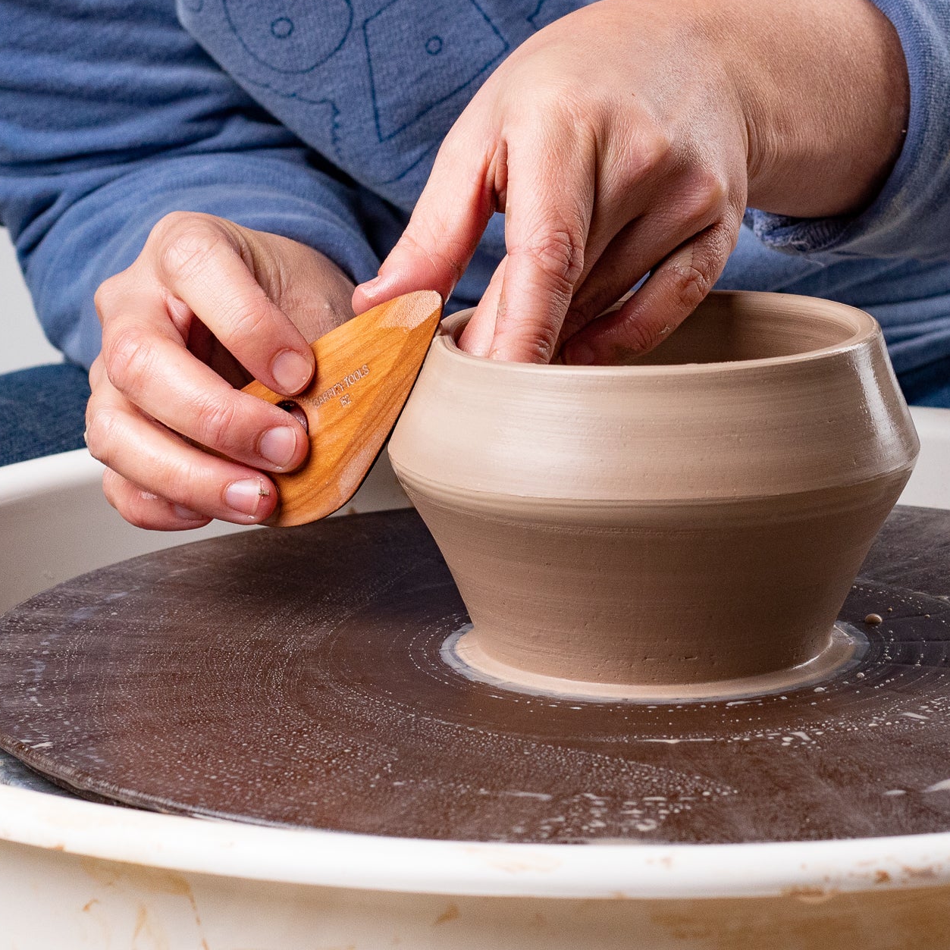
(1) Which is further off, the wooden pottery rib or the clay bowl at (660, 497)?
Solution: wooden pottery rib
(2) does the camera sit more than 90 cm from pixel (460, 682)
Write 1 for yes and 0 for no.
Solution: 0
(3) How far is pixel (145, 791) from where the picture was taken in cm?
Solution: 43.3
